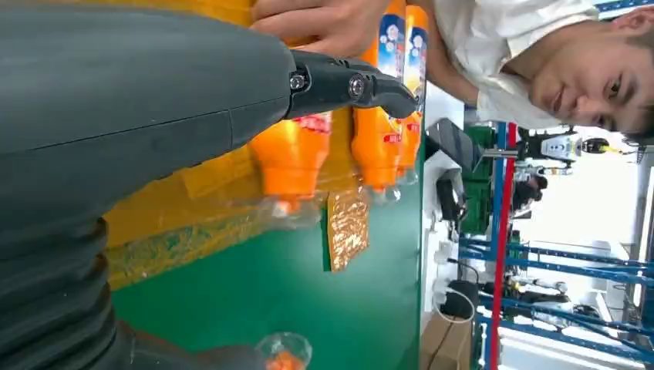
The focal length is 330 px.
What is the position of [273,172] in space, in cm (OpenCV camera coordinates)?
(-5.9, -1.5, 32.9)

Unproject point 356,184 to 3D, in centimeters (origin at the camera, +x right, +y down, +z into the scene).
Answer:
(3.6, -0.4, 50.6)

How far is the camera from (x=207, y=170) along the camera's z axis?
28.8 cm

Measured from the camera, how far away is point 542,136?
3.283 metres

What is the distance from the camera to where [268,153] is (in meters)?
0.319

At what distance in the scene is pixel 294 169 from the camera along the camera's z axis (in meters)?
0.329

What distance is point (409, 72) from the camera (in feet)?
1.724

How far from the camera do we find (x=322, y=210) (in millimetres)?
445

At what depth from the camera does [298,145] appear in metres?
0.320

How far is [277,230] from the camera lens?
374 millimetres

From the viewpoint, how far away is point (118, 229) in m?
0.228

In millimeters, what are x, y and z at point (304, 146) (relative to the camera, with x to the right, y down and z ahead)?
(-28, -40, 324)
